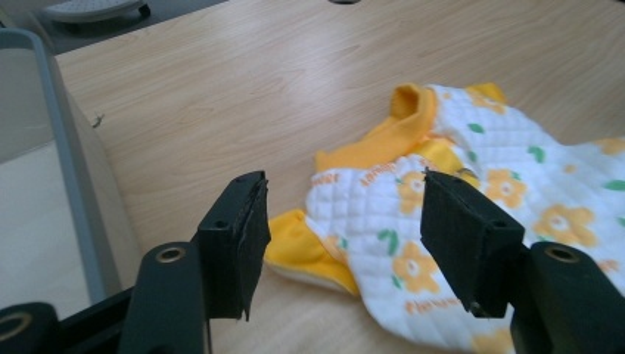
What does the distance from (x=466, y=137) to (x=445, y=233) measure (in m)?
0.146

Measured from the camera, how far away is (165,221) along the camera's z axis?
0.215 metres

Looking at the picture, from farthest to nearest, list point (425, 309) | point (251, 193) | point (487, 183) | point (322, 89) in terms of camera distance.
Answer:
point (322, 89)
point (487, 183)
point (425, 309)
point (251, 193)

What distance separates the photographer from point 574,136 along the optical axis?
0.253 metres

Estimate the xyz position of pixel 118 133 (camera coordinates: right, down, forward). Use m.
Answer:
(-0.163, -0.037, 0.266)

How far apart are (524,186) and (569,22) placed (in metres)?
0.280

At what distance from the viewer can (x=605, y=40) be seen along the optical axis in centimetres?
33.4

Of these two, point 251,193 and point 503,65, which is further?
point 503,65

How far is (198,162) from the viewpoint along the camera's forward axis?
245 millimetres

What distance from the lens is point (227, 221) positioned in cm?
7.2

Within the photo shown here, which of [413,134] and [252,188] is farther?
[413,134]

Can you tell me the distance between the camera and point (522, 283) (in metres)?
0.068

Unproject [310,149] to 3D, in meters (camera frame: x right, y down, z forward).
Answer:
(-0.002, -0.022, 0.251)

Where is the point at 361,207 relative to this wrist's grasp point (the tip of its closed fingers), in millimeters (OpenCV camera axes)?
(18, 10, 69)

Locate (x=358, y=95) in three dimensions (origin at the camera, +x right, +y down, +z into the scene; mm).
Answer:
(42, -74, 290)

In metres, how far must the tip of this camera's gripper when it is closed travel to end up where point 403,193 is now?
0.085

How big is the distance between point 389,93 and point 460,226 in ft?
0.752

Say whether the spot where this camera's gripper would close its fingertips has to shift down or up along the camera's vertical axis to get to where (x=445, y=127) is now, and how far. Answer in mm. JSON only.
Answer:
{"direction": "up", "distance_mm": 41}

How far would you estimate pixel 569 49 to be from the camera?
1.072 ft

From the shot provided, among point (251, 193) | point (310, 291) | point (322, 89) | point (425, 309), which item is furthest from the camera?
point (322, 89)

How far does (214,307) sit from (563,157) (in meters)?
0.242

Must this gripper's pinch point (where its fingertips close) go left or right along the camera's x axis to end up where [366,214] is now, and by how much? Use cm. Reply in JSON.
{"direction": "right", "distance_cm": 2.0}

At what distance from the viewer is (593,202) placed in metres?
0.188

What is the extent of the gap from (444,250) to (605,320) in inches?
1.61

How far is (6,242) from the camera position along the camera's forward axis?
20.5 centimetres

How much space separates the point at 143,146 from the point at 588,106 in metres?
0.376

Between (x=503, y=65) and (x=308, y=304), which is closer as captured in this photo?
(x=308, y=304)
